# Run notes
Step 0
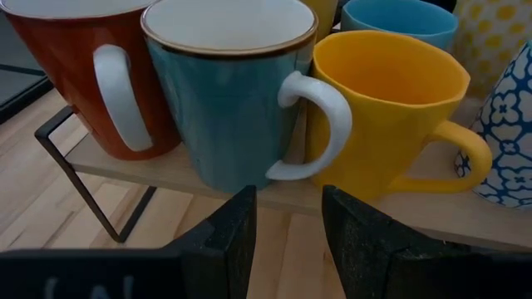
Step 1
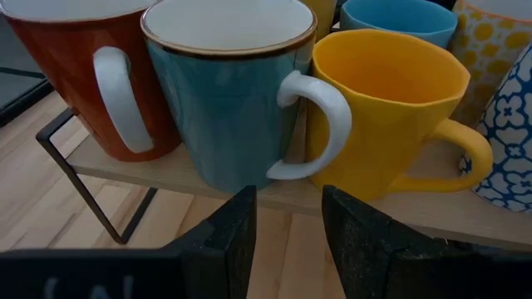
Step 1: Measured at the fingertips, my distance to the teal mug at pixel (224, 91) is 60 mm.
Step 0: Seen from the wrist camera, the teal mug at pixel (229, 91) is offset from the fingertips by 29 mm left.
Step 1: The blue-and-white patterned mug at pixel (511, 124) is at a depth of 173 mm.
